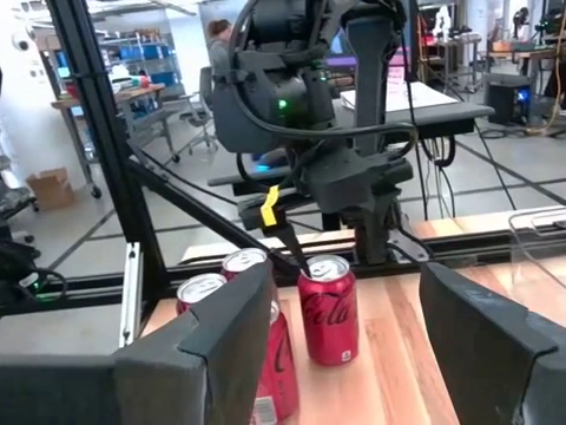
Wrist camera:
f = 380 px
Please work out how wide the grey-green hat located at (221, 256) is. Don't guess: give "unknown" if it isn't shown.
unknown
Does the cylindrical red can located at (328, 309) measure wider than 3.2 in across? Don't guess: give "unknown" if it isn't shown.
No
